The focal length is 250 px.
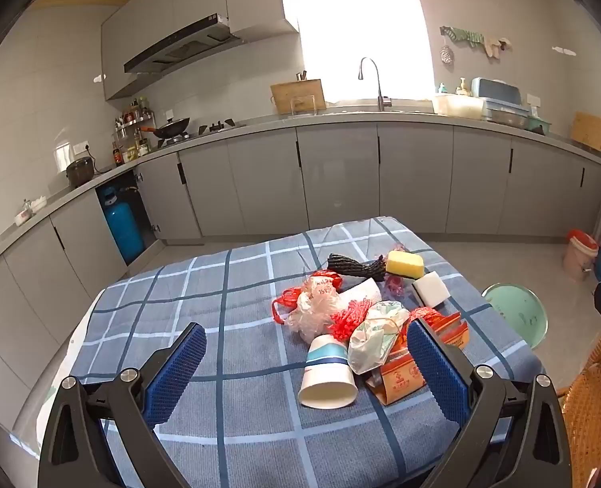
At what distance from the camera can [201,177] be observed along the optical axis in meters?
1.487

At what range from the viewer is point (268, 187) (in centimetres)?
143.3

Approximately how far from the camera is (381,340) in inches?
10.76

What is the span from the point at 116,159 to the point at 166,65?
37.72 inches

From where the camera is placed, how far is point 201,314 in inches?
17.73

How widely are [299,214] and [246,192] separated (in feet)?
1.179

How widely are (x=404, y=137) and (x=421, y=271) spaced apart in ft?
3.251

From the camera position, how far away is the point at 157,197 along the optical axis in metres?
1.627

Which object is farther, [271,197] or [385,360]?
[271,197]

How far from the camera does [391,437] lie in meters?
0.211

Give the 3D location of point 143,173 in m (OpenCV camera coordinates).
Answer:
(-1.182, -0.541, 1.538)

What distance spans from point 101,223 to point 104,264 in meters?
0.272

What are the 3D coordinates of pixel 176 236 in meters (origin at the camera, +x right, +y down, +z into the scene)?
(-0.985, -0.068, 1.788)

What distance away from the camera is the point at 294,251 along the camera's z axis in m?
0.596

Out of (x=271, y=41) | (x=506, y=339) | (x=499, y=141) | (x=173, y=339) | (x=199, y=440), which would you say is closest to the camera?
(x=199, y=440)

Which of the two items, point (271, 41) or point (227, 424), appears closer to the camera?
point (227, 424)

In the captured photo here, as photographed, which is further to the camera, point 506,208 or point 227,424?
point 506,208

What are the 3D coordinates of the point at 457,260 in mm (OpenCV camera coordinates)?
(901, 88, 1213)

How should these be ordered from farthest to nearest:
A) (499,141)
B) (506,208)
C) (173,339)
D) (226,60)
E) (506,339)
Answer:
(226,60) → (506,208) → (499,141) → (173,339) → (506,339)

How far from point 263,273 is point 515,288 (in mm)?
666

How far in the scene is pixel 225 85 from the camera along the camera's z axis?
1631mm

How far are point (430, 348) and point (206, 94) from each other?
2225 mm

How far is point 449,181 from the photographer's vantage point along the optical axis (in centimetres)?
116.7
